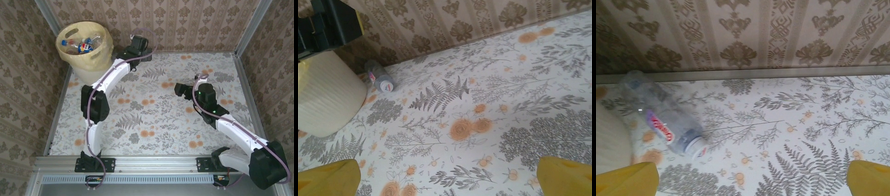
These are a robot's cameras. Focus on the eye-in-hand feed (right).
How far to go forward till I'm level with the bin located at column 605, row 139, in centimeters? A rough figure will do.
12 centimetres.

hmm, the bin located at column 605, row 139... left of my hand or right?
Left.

